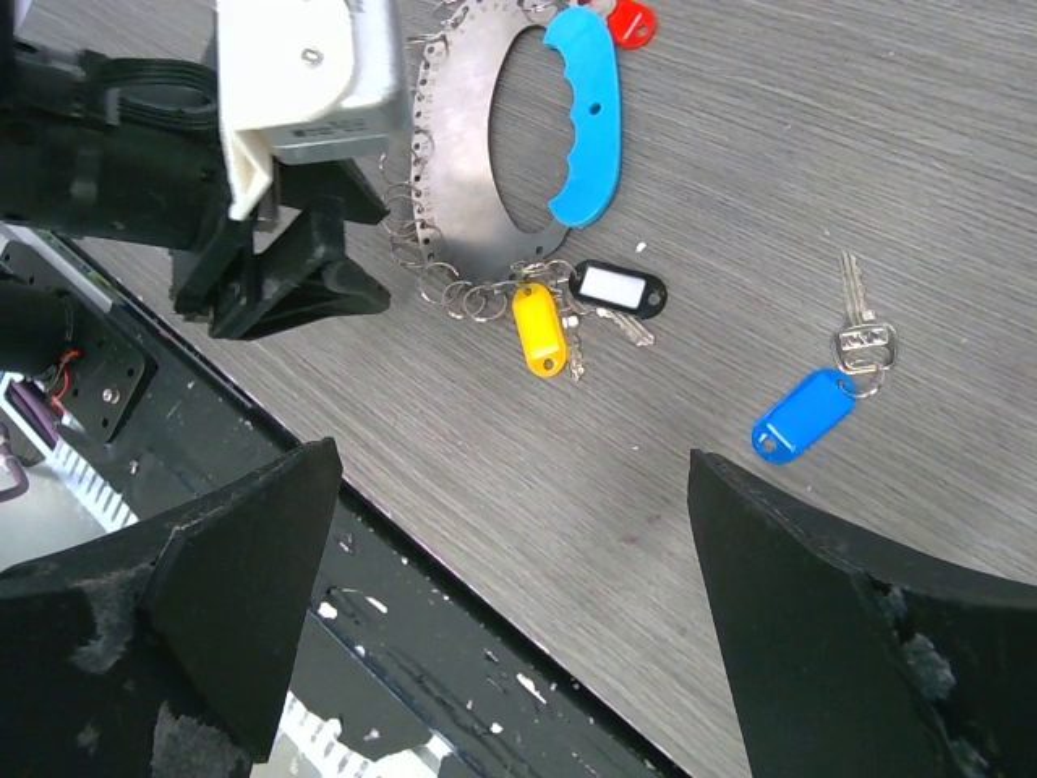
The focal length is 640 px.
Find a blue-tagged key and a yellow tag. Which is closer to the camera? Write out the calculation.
Blue-tagged key: pixel (822, 401), depth ≈ 26.6 cm
Yellow tag: pixel (535, 308), depth ≈ 31.9 cm
Compare the depths: 26.6 < 31.9
Closer to the camera: blue-tagged key
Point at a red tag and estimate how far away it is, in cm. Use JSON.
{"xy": [639, 31], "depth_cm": 31.8}
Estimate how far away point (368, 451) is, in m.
0.355
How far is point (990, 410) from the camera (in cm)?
24.6
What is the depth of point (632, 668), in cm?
28.8
